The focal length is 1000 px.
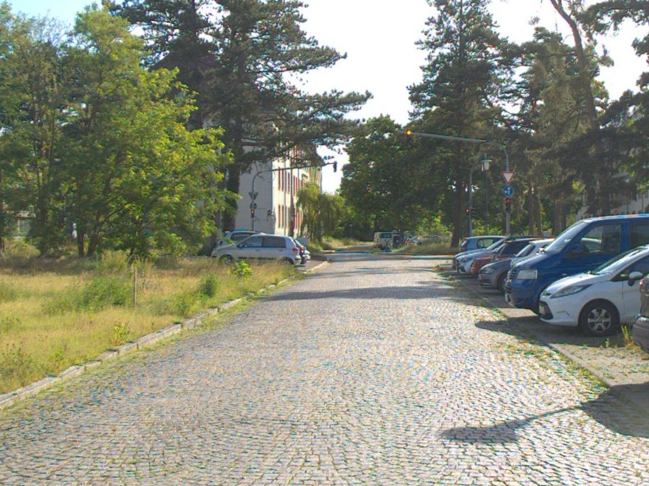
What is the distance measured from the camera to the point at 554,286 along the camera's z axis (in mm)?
16725

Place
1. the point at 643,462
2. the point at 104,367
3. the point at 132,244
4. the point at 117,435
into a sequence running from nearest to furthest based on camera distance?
the point at 643,462 → the point at 117,435 → the point at 104,367 → the point at 132,244

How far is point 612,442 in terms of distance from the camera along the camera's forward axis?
24.9ft

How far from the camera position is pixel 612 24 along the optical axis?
41760 millimetres

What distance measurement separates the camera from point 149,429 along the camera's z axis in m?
8.08

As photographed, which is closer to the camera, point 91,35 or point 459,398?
point 459,398

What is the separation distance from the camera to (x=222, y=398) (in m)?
9.43

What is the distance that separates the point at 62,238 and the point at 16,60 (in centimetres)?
673

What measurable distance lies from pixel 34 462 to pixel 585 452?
3.85m

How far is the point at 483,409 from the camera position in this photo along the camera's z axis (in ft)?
28.7

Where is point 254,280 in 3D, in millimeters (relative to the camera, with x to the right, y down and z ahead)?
(-1954, 1010, 28470)

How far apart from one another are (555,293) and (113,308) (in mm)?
7750

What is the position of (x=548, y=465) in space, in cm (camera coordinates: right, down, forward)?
(150, 143, 662)

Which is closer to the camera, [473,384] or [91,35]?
[473,384]

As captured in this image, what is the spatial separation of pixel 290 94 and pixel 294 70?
1441 millimetres

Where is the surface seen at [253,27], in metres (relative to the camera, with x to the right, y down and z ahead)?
(-4.35, -12.66, 61.91)

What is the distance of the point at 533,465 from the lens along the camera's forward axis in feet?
21.9

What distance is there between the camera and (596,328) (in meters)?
16.0

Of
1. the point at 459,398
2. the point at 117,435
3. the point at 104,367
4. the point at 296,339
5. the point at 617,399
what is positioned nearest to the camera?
the point at 117,435

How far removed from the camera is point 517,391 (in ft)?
32.1

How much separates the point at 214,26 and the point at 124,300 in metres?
50.0

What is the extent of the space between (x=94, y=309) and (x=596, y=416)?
1028 cm

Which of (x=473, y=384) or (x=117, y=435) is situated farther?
(x=473, y=384)
